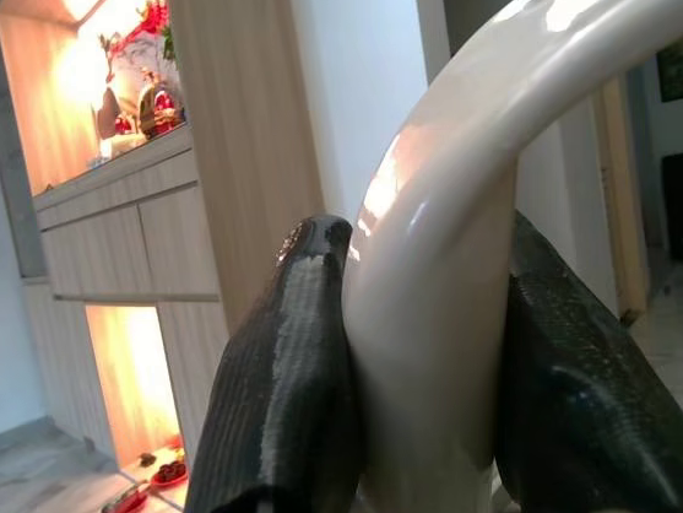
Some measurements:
Q: How far away does the spot at pixel (484, 438) sit from the point where this was shot?
A: 6.8 cm
Q: In three-dimensional space, how far apart are the spot at pixel (484, 438) and the spot at pixel (370, 509)?
A: 2.0 cm
Q: I'd like the distance from the camera to the spot at pixel (370, 509).
A: 7.4 cm
Q: Checking: how far is the spot at pixel (381, 498) from my camera right now?
A: 7.2 cm
Q: For this image, determine the depth of the spot at pixel (655, 46).
A: 6.8 cm
Q: From where this photo was taken, how far away is the spot at pixel (378, 497)?
A: 7.2 cm
